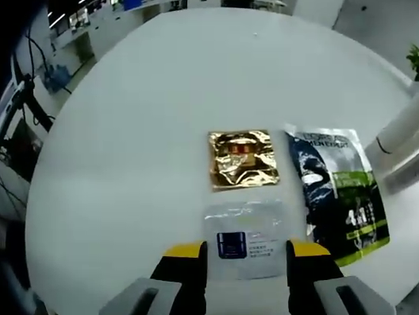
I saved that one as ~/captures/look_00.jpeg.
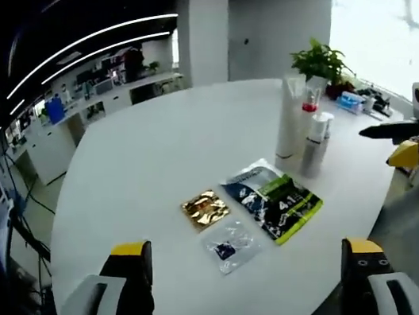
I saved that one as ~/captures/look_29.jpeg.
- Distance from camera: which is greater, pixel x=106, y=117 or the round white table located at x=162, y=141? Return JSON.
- {"answer": "pixel x=106, y=117"}
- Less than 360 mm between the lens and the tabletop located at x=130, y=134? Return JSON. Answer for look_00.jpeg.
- {"answer": true}
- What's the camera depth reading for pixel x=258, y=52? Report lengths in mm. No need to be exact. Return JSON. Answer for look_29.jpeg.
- {"answer_mm": 2496}
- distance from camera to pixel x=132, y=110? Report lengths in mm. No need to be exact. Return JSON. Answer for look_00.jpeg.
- {"answer_mm": 206}
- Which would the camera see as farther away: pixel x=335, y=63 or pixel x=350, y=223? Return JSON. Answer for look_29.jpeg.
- {"answer": "pixel x=335, y=63"}
